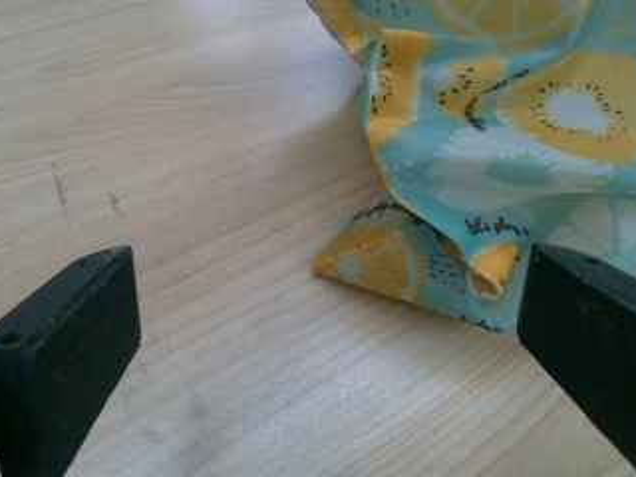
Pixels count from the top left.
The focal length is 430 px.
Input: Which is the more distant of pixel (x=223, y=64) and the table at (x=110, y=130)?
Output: pixel (x=223, y=64)
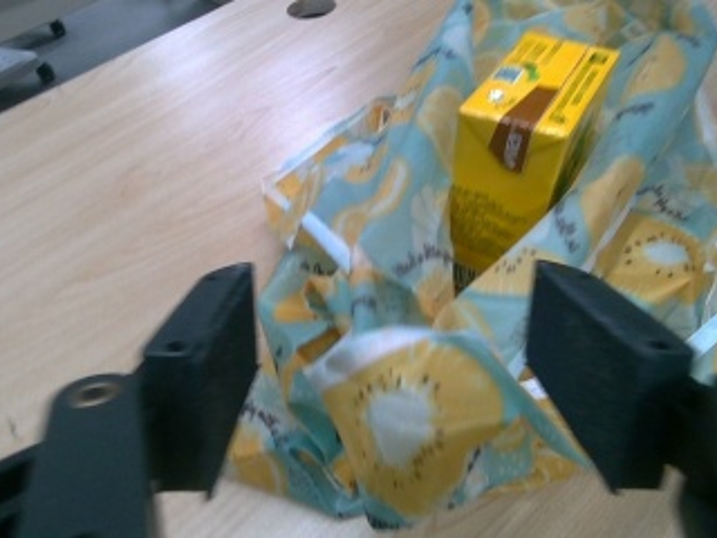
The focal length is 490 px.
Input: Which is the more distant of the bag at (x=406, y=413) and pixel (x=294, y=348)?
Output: pixel (x=294, y=348)
